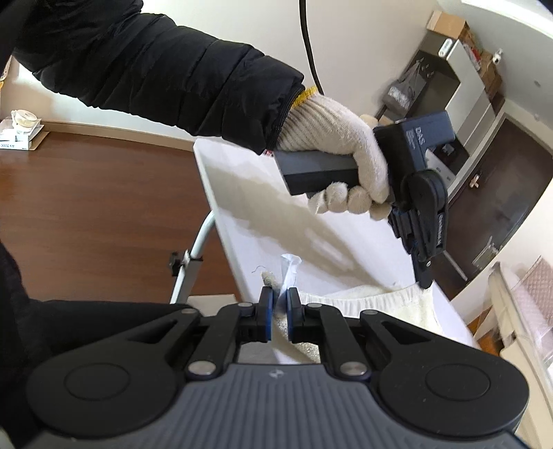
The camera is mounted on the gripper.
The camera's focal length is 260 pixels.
<question>Depth of the spot at pixel (154, 160) from the viewer, in meters?</question>
<answer>~1.57m</answer>
<question>Depth of the spot at pixel (141, 275) from the viewer, in meters?</question>
<answer>~0.94m</answer>
<question>Depth of the spot at pixel (469, 225) from the viewer, in meters?</question>
<answer>~2.63m</answer>
<question>Depth of the spot at pixel (163, 250) from the viewer, in meters?</question>
<answer>~1.09m</answer>
<question>Depth of the spot at pixel (416, 101) from the viewer, in meters?</question>
<answer>~2.03m</answer>
